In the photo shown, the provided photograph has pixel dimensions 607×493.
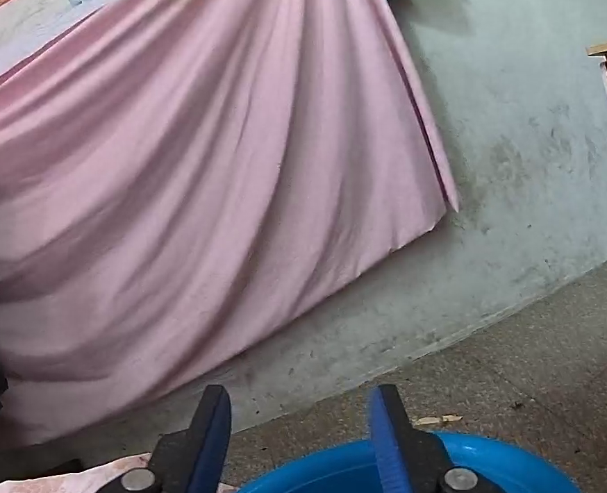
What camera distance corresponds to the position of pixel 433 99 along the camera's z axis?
1.118 metres

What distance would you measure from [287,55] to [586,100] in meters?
1.096

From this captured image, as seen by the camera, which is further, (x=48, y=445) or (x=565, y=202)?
(x=565, y=202)

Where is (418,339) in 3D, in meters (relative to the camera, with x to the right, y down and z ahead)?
(0.341, 0.271, 1.204)

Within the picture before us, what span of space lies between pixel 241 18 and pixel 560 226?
1177 mm

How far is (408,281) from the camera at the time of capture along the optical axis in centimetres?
117.2

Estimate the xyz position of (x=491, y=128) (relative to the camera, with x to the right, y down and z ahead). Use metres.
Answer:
(0.563, -0.367, 1.167)

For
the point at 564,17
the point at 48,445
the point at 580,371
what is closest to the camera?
the point at 580,371

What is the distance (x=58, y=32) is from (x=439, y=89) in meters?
1.045

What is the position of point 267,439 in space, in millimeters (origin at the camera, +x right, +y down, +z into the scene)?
(-99, 519, 1065)

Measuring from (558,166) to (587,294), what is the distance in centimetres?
43.8

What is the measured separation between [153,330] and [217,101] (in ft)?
1.881

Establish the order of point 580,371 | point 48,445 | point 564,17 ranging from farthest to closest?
point 564,17 → point 48,445 → point 580,371

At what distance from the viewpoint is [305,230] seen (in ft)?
3.321

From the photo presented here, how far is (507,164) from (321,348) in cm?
79.4

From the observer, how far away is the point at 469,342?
1197mm

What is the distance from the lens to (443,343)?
122.4 centimetres

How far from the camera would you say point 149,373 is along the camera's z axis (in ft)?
3.214

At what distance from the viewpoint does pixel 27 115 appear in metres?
0.852

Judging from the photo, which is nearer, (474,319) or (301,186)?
(301,186)

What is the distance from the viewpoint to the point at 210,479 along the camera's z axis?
0.271 feet

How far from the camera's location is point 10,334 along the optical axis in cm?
88.9

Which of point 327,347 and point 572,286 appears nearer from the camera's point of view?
point 327,347
